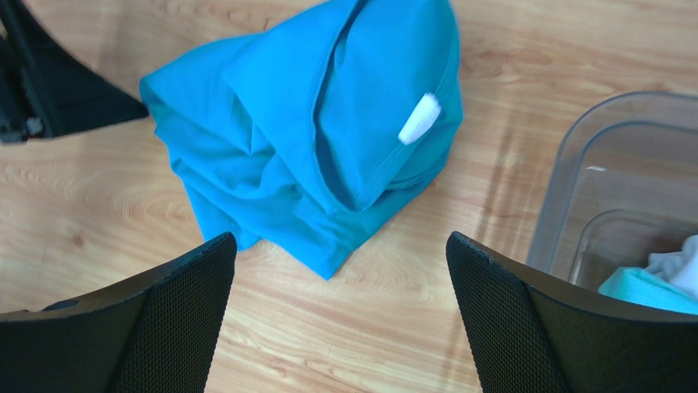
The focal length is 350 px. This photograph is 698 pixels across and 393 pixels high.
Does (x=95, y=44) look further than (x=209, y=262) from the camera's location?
Yes

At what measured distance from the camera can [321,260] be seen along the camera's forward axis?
0.985 feet

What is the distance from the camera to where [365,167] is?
0.23 m

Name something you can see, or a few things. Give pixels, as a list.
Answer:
- teal shirt (311,131)

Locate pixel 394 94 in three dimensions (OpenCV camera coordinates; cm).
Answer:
(3.0, -6.1, 21.3)

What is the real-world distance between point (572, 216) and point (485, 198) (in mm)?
66

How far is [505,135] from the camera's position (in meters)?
0.28

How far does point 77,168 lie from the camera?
14.67 inches

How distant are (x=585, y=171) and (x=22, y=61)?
0.42m

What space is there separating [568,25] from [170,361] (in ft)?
1.10

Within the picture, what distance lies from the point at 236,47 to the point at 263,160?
9.7 centimetres

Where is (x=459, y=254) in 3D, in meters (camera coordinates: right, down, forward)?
(0.044, 0.022, 0.133)

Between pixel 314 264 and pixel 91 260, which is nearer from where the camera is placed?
pixel 314 264

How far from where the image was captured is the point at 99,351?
0.07 meters

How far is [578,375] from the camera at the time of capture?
66mm

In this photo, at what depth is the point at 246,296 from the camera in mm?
334

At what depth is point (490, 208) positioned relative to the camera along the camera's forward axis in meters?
0.29

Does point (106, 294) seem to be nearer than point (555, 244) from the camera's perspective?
Yes
